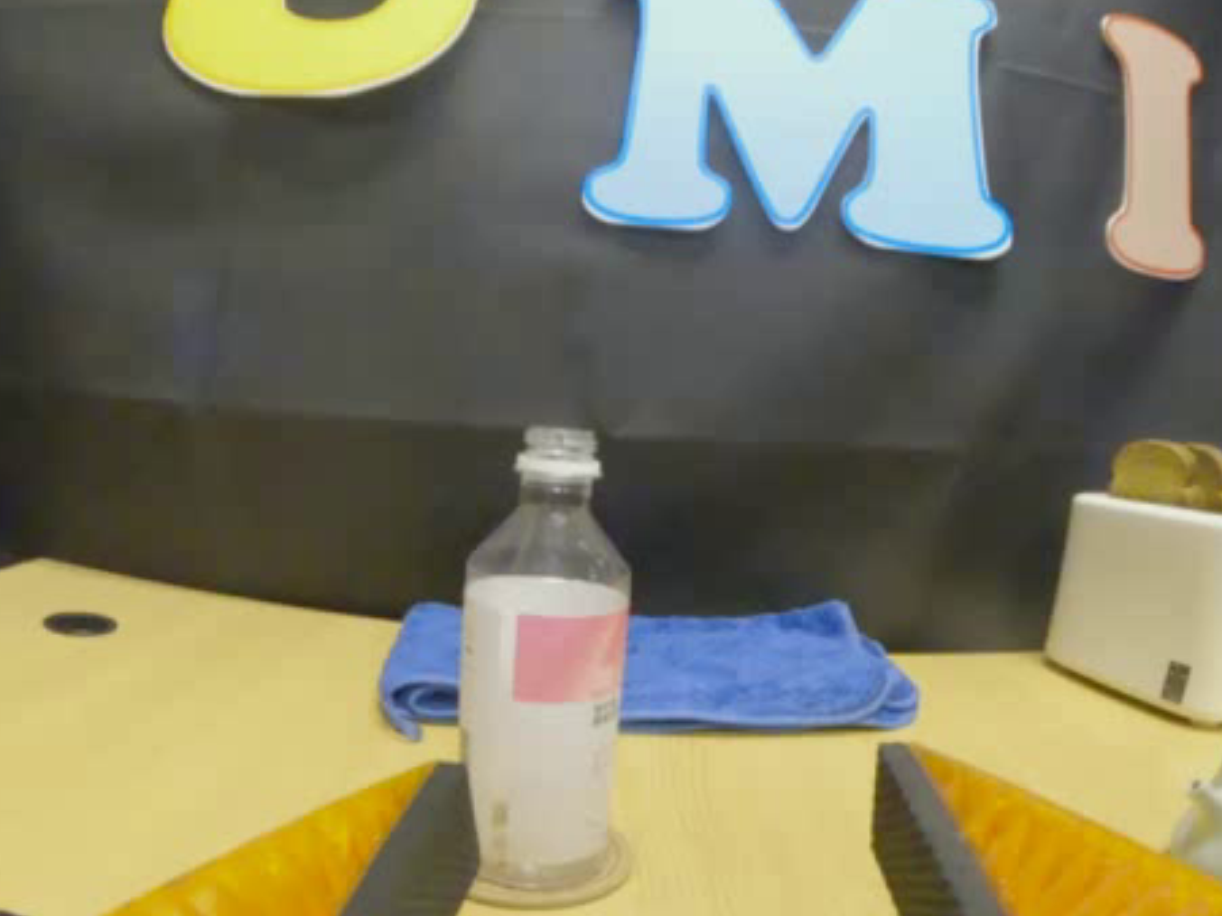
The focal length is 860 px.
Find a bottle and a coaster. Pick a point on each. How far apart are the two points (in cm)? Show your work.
Bottle: pixel (548, 570), depth ~ 31.0 cm
Coaster: pixel (499, 895), depth ~ 29.5 cm
Offset across the image ~ 16.3 cm
Depth offset = 31.0 - 29.5 = 1.5 cm
Total distance = sqrt(offset across the image**2 + depth offset**2) = sqrt(16.3**2 + 1.5**2) = 16.4 cm
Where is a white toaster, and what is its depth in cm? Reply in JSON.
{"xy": [1185, 616], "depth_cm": 52.1}
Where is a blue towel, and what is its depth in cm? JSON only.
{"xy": [765, 670], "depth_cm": 57.9}
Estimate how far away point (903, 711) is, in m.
0.55
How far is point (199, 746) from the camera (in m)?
0.39
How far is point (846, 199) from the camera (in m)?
0.72
